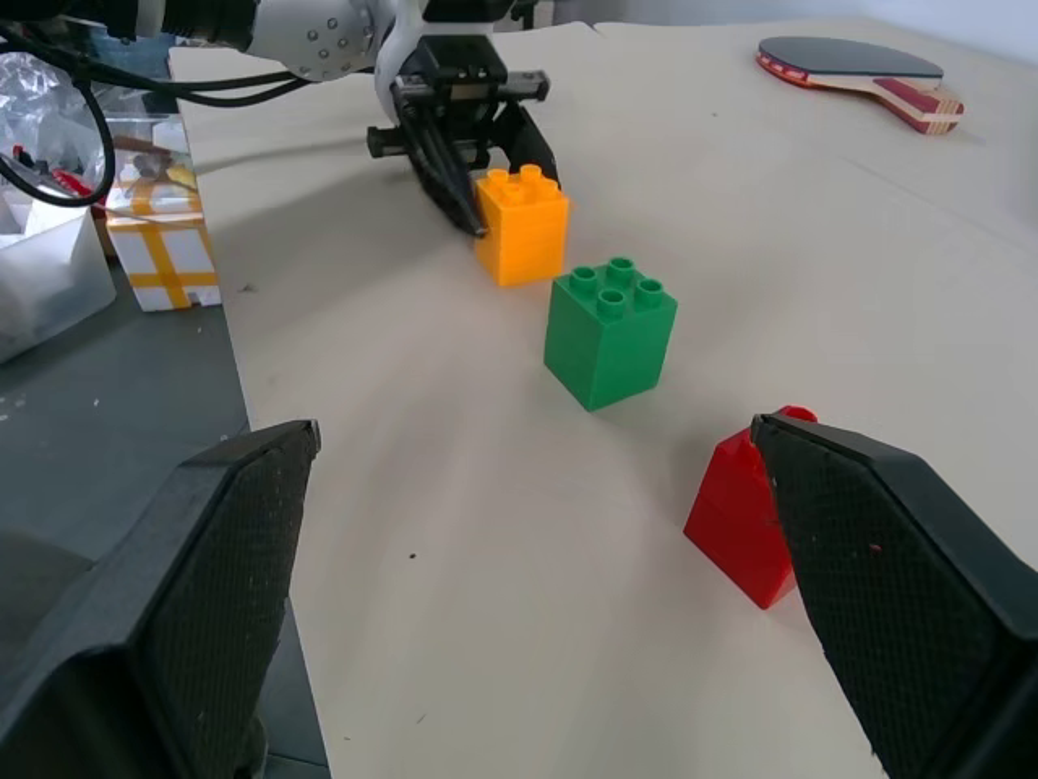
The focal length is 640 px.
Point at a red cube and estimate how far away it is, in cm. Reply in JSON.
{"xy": [733, 520], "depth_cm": 17.4}
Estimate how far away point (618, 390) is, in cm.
23.3
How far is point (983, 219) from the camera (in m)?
0.370
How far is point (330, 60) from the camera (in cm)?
35.2
